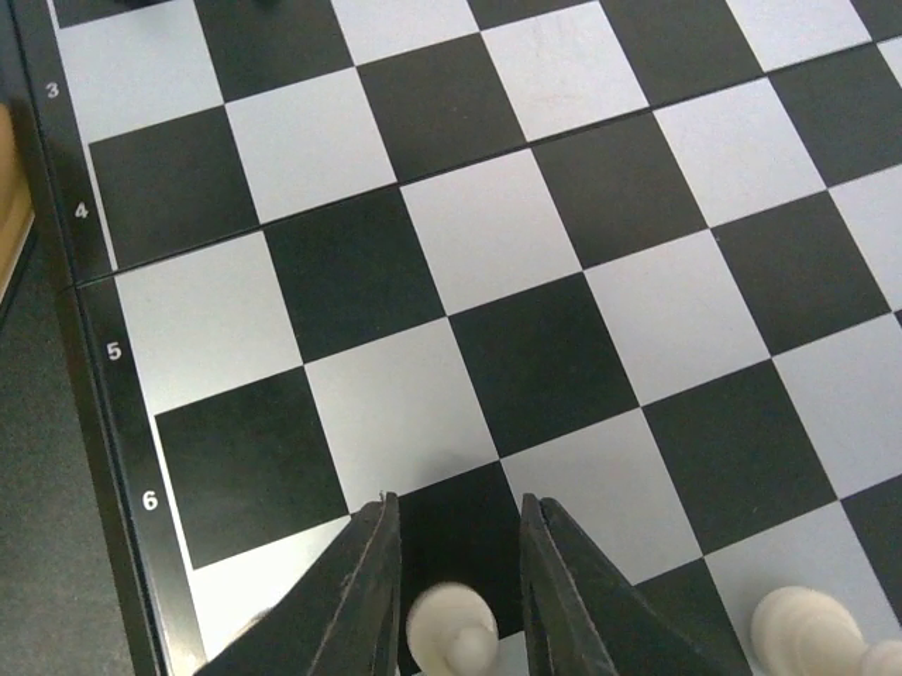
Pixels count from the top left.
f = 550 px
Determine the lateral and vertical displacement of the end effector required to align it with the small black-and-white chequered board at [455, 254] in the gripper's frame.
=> 1 millimeter to the left, 36 millimeters up
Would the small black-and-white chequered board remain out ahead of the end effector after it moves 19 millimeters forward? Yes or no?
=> yes
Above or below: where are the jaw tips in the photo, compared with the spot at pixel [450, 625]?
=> above
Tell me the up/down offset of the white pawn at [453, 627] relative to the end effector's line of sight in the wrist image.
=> 11 millimeters down
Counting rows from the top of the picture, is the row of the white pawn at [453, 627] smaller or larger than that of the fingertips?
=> larger
